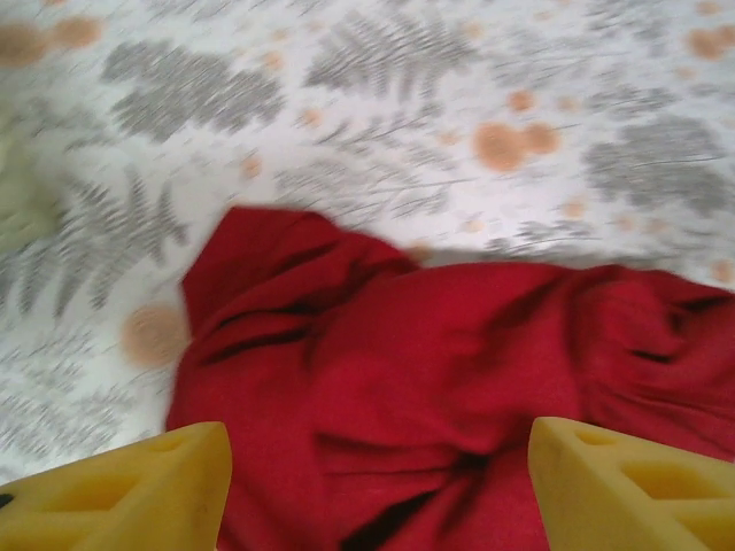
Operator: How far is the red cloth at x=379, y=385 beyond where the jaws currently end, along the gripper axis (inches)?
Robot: 4 in
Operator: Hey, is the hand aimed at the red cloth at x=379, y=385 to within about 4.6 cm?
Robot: No
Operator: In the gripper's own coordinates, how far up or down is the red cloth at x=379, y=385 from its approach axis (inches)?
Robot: Down by 3 in
